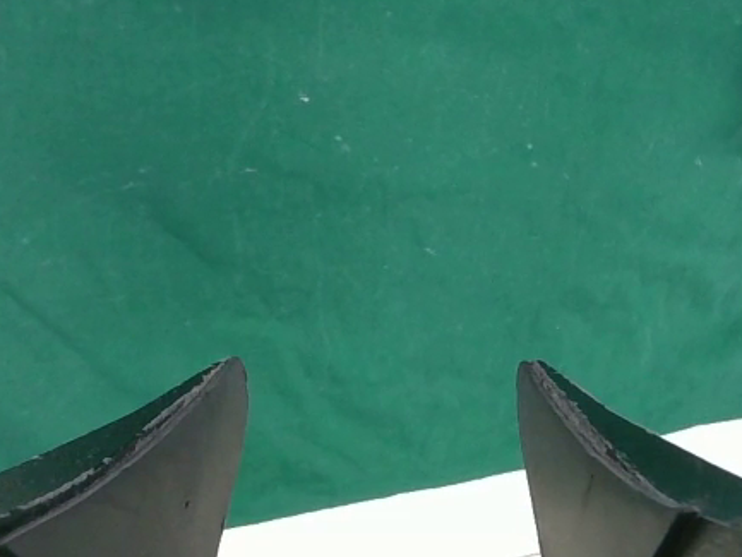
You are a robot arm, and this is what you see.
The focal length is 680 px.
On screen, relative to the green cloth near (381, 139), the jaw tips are lower.
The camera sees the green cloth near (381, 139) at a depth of 29 cm.
